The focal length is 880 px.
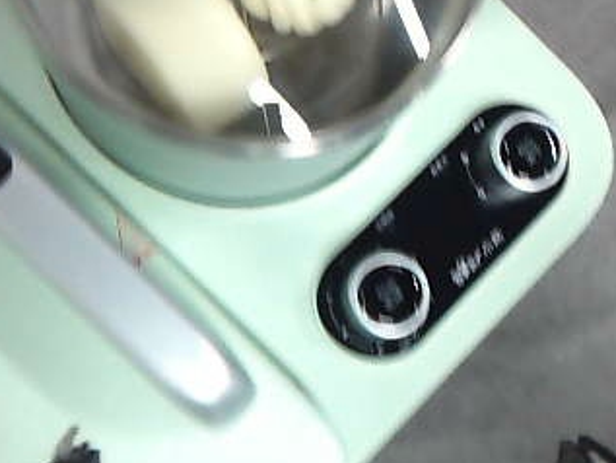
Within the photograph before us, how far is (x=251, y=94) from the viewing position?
29.5 cm

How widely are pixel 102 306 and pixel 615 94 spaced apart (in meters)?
0.30

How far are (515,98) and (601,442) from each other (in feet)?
0.56

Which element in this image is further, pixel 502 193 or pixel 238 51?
pixel 502 193

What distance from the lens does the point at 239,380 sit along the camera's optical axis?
0.28 m

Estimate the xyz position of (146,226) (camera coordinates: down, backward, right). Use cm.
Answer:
(-0.2, -35.2, -6.4)

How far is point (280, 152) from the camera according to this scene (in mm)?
271

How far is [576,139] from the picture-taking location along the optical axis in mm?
381

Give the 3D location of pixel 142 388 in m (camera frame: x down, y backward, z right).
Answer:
(0.054, -0.306, -0.057)

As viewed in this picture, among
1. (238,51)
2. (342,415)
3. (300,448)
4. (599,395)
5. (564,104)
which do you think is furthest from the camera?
(599,395)

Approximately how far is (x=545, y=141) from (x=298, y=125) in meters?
0.12

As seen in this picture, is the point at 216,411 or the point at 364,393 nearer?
the point at 216,411

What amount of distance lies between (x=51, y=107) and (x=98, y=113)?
0.214ft

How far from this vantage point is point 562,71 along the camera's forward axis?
38.8 centimetres

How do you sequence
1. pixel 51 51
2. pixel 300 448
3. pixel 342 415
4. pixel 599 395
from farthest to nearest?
pixel 599 395 → pixel 342 415 → pixel 300 448 → pixel 51 51

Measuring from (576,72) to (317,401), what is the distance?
224mm

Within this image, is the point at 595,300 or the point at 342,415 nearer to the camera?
the point at 342,415

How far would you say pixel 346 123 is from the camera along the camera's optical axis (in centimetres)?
27.2

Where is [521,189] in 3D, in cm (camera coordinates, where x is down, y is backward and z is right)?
(-1.7, -35.6, 8.7)

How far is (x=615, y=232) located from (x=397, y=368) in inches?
6.10

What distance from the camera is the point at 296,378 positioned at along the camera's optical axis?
0.35 m

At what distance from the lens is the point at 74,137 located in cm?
35.1

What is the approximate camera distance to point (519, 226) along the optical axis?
371 mm
